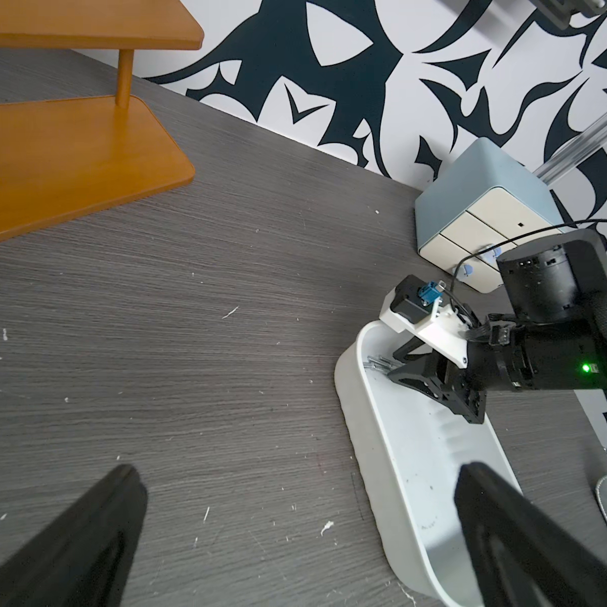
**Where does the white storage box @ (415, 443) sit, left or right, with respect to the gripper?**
Right!

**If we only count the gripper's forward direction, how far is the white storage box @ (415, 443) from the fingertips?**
22.0 centimetres forward.

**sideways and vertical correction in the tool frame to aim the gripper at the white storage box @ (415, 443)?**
14.5 centimetres right, then 24.2 centimetres down.

